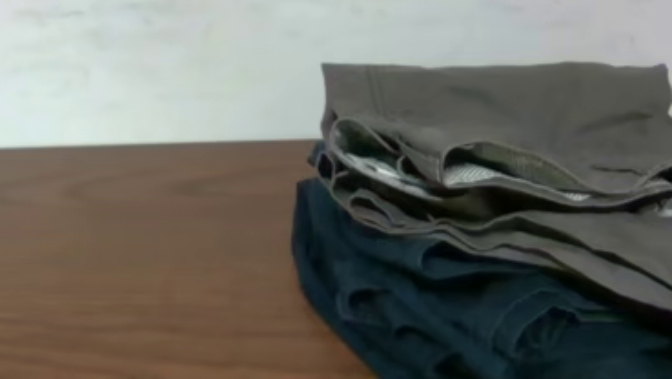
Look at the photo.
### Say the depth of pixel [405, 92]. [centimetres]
46.1 centimetres.

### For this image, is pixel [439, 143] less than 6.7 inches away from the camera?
No.

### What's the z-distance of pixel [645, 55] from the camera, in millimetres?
589 millimetres.

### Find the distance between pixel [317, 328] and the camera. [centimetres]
36.7 centimetres.

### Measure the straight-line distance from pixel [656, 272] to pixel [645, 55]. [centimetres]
34.5 centimetres.

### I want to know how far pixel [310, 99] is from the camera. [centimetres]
60.1 centimetres.

